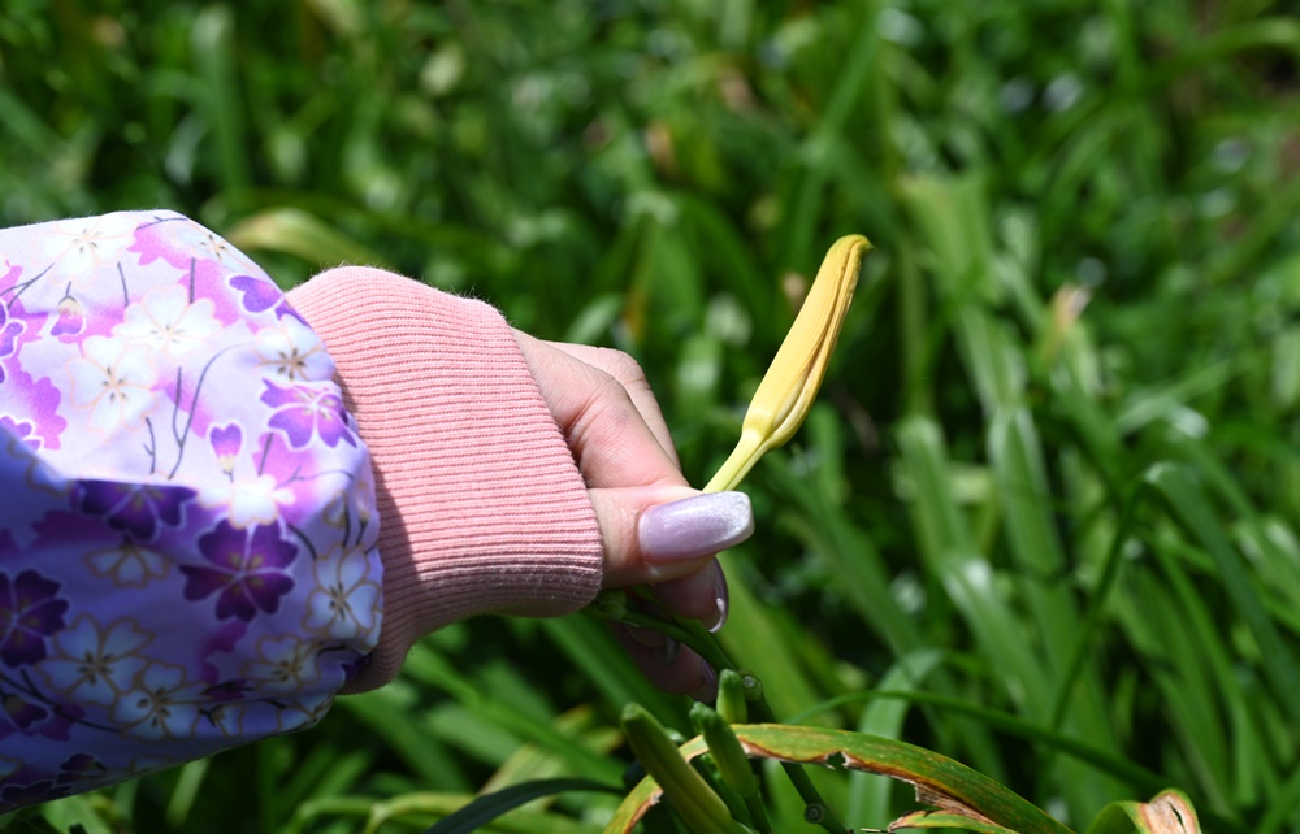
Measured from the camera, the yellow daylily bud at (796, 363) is 473 mm away.
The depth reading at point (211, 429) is 417 mm.
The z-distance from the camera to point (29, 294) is 436 mm.
